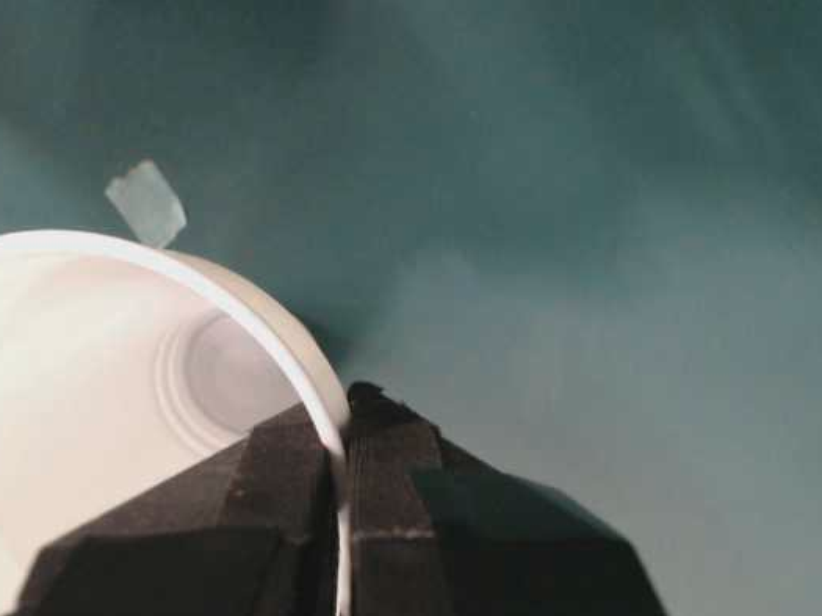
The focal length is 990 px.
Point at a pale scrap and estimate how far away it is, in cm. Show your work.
Pixel: (147, 202)
Edges: (125, 173), (173, 238)
Size in pixels = sqrt((173 - 125)^2 + (238 - 173)^2) = 81 px
Real size: about 1.6 cm
Depth = focal length * real size / size in pixels = 990 * 1.6 / 81 = 19.6 cm
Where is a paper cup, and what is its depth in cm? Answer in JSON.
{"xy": [68, 420], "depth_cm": 15.7}
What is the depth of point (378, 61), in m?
0.18
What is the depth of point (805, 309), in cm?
18.5
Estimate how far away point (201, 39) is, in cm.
18.5
